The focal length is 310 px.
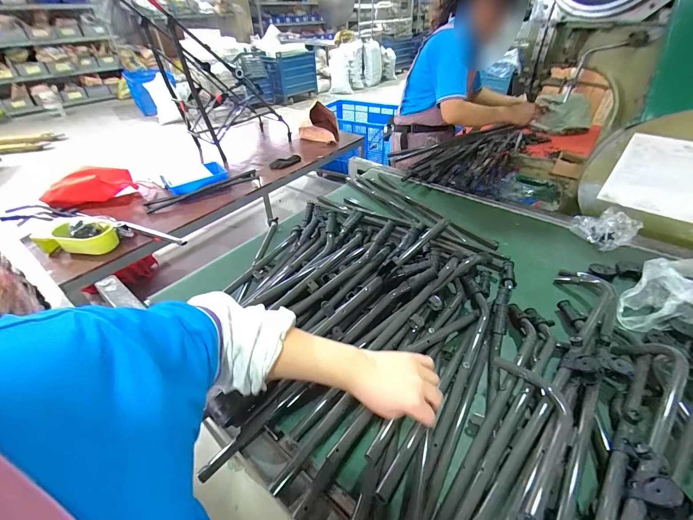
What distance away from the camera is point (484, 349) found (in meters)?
0.619

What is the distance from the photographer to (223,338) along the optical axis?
1.152 ft

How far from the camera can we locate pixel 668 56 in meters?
0.765

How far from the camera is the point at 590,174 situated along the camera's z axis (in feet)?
3.307

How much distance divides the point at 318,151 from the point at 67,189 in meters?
1.460

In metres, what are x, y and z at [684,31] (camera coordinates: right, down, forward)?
(0.804, -0.542, 0.726)

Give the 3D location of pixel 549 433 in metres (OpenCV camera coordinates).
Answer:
(0.318, 0.271, 0.478)

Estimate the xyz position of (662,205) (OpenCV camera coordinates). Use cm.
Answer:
(96.2, -16.7, 93.1)

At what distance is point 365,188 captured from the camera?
1.150m

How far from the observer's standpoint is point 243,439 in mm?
489

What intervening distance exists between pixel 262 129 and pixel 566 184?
6.596 ft

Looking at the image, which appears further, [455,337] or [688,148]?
[688,148]

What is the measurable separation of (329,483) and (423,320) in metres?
0.337

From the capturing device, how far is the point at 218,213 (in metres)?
1.525

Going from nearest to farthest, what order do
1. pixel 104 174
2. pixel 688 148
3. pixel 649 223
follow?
pixel 688 148, pixel 649 223, pixel 104 174

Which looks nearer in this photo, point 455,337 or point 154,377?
point 154,377

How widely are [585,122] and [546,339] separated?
5.870 feet

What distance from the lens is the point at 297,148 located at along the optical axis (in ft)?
7.509

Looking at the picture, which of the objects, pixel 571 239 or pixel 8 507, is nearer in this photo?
pixel 8 507

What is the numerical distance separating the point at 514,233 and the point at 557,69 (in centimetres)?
63.9

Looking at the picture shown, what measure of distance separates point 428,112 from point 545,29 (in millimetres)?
446

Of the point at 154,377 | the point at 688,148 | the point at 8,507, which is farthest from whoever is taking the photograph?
the point at 688,148

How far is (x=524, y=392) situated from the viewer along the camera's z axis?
1.730 feet
